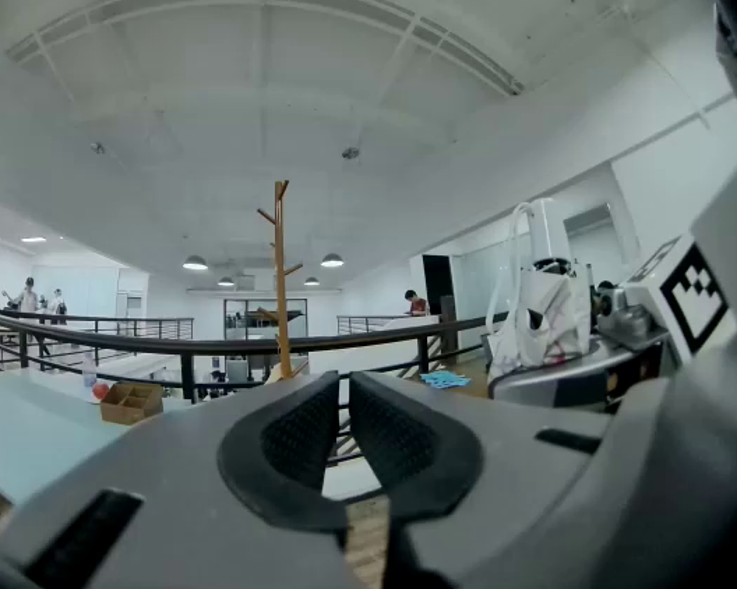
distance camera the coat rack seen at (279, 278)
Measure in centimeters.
78.3 cm.

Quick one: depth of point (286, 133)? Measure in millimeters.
2346 mm.

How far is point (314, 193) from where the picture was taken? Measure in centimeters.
379.4 cm.

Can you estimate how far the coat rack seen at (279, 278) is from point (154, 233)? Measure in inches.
213.0 in.

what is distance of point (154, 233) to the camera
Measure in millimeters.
3329 mm.

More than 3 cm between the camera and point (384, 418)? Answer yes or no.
Yes.

